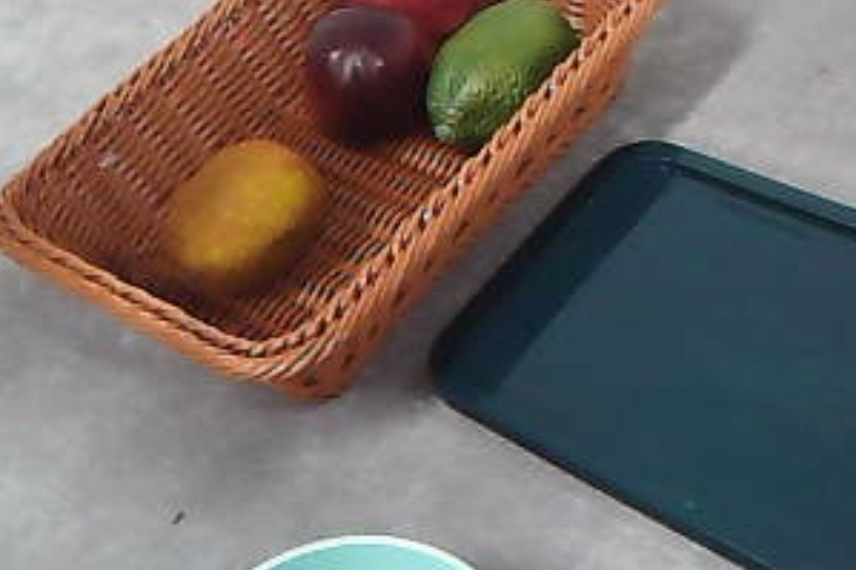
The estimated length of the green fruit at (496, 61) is 7.3 cm.
